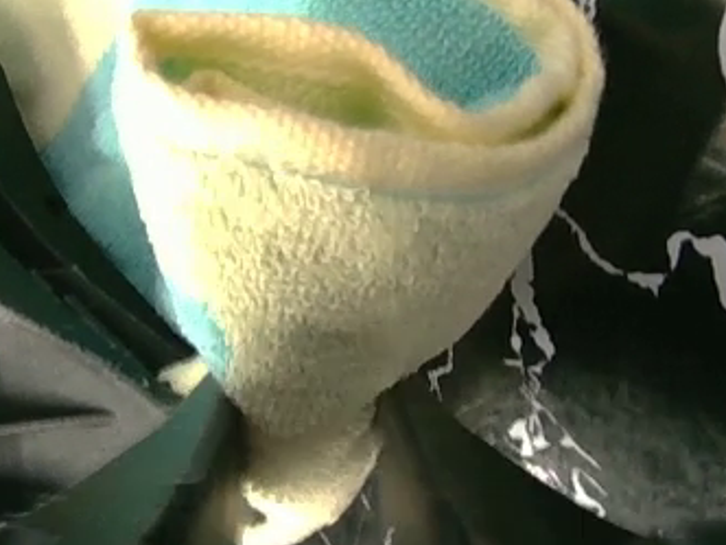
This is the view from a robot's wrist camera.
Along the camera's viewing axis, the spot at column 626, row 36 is 114 millimetres out.
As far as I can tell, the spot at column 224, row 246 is 106 millimetres from the camera.
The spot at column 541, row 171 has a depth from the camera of 104 millimetres.
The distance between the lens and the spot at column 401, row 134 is 100 millimetres.
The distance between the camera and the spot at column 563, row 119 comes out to 106 millimetres.
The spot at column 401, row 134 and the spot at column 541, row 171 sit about 18 millimetres from each other.
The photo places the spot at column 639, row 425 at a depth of 133 millimetres.
